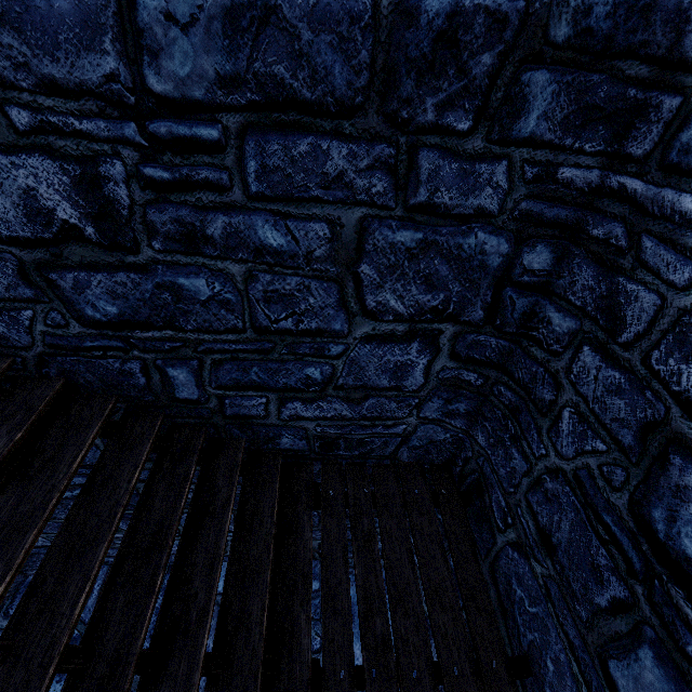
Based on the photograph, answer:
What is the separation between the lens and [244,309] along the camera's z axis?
2.61m

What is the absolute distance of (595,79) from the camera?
71.4 inches

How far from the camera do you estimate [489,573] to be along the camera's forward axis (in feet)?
10.8

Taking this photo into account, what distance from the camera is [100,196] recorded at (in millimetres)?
2041

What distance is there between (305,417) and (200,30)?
2879mm

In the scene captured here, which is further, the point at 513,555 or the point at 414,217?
the point at 513,555

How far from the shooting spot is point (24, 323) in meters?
2.57

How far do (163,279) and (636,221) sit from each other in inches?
116

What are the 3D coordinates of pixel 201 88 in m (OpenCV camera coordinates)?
(-0.73, -1.30, 1.75)

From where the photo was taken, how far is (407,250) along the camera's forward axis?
2.38m

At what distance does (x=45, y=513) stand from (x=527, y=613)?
11.5 feet

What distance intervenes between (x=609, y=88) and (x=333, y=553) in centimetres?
373

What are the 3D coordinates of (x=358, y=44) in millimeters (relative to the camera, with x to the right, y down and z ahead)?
(60, -1461, 1679)

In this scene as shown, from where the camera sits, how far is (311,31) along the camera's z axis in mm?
1639

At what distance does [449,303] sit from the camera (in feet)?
8.79

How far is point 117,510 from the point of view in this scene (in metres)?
2.39

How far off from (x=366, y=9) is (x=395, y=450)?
363 centimetres

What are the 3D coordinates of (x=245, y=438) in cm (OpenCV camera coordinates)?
(-105, 97, 362)

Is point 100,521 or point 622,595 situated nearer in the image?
point 622,595

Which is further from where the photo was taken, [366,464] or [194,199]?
[366,464]

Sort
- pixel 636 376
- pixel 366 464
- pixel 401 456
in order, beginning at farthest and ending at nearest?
pixel 401 456 > pixel 366 464 > pixel 636 376

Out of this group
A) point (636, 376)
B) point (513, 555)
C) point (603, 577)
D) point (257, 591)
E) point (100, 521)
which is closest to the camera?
point (636, 376)

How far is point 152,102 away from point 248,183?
0.57 metres
